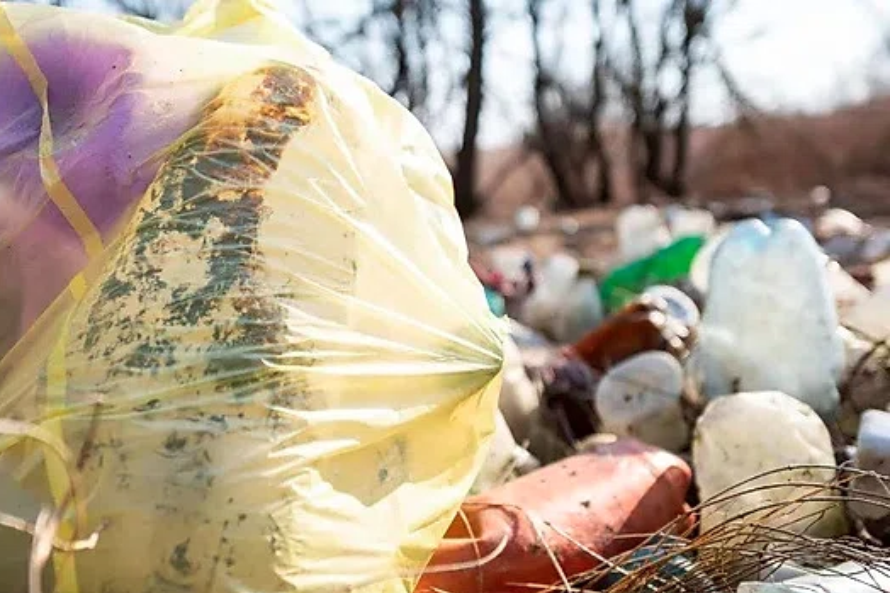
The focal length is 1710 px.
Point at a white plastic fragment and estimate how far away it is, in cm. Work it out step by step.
Pixel: (770, 318)
Endpoints: (763, 223), (775, 389)
Apparent span = sqrt((775 - 763)^2 + (389 - 223)^2) = 166 px
Physical span: about 13.4 cm
Depth = focal length * physical span / apparent span = 1710 * 13.4 / 166 = 138.0 cm
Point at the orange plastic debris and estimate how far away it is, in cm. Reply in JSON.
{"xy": [540, 537], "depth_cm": 108.2}
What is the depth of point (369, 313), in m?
0.947
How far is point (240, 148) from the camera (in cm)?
96.8
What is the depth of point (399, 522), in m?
0.941
